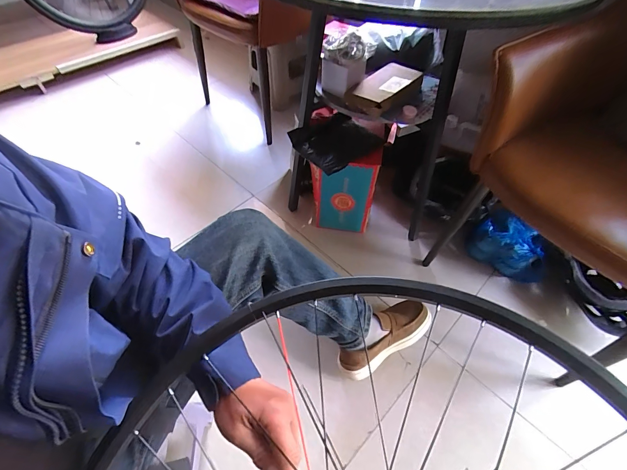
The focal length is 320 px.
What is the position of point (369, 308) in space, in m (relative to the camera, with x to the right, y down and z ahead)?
(0.127, 0.168, 0.740)

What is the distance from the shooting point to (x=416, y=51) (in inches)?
34.39

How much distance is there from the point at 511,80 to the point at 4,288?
71.1cm

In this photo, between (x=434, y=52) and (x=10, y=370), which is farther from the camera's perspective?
(x=434, y=52)

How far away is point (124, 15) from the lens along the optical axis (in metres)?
1.92

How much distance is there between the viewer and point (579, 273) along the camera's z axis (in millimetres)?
871

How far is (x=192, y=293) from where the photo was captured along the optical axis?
1.400 feet

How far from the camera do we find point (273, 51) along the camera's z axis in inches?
48.85

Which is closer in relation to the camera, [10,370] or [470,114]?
[10,370]

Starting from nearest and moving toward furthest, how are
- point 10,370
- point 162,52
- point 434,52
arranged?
point 10,370 < point 434,52 < point 162,52

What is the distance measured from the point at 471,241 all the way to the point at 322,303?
559mm

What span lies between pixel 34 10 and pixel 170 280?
1.75 m

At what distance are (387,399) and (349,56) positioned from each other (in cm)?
82.8

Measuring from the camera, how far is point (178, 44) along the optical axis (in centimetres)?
184.6

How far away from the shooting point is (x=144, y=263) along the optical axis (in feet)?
1.32

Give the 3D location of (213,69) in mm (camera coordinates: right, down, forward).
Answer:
(-553, -911, 1783)

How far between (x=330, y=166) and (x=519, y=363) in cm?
67.9

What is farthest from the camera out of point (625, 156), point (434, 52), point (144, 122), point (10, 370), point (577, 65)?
point (144, 122)

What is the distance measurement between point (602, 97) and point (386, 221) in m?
0.62

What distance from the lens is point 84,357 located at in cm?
21.9

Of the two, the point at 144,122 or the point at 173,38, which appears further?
the point at 173,38

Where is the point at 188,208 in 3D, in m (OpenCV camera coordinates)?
(-0.493, -0.104, 1.276)

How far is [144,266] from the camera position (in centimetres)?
40.4
